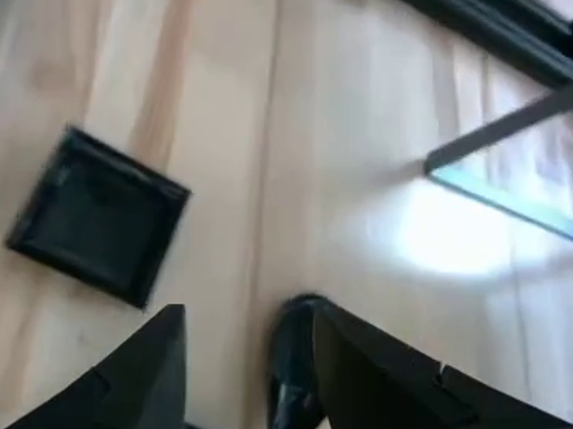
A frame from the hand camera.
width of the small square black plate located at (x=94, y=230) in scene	6.0 centimetres
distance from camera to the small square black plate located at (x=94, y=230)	21.2 centimetres
